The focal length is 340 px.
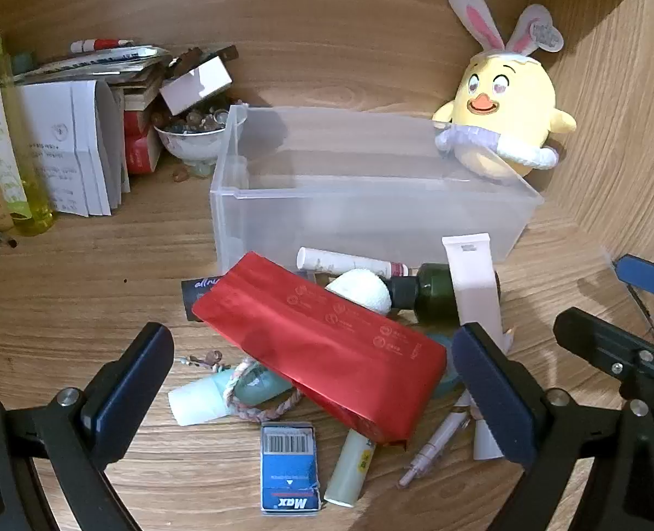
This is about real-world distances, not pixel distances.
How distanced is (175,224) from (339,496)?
0.248 meters

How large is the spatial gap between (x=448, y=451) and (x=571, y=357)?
140 millimetres

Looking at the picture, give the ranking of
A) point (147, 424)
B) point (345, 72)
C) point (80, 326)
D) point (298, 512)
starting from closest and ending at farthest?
point (298, 512) → point (147, 424) → point (80, 326) → point (345, 72)

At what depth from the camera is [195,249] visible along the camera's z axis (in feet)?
0.842

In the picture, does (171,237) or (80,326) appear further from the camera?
(171,237)

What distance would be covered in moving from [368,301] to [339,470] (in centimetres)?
9.6

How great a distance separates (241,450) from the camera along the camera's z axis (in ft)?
0.501

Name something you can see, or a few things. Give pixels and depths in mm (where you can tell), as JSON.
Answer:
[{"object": "blue staple box", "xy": [289, 470], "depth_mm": 142}, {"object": "pale lip balm", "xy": [349, 470], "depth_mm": 140}, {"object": "pink tube", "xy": [475, 282], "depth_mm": 196}, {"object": "dark green bottle", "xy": [434, 293], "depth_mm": 202}, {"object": "yellow chick plush", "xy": [505, 118], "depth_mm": 331}, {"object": "clear plastic bin", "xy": [368, 205]}]

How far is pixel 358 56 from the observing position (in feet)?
1.231

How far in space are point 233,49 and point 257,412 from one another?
1.170 ft

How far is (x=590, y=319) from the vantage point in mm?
107

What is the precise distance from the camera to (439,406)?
0.183 meters

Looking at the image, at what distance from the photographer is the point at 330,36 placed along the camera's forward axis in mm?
349

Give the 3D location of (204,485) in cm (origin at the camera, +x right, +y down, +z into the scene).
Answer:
(-5.9, 11.3, 13.4)

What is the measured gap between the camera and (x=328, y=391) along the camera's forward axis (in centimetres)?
14.4

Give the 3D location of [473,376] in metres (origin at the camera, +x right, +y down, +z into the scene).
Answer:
(0.045, 0.035, 0.093)

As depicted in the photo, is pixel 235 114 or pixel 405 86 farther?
pixel 405 86

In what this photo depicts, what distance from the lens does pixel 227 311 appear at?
0.560 ft
